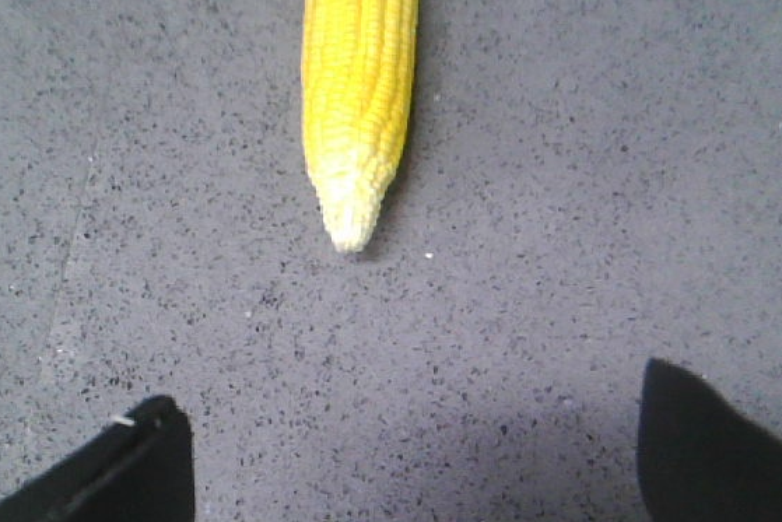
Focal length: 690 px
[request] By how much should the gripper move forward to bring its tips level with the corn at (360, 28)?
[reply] 0.200 meters
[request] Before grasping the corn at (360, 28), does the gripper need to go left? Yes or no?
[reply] Yes
